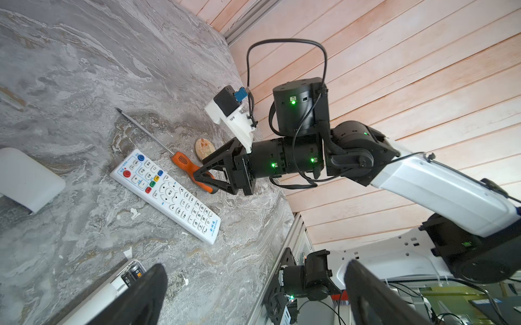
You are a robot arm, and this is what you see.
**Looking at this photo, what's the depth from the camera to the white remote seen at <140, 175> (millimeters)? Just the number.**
251

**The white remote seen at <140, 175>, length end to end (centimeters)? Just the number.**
17.8

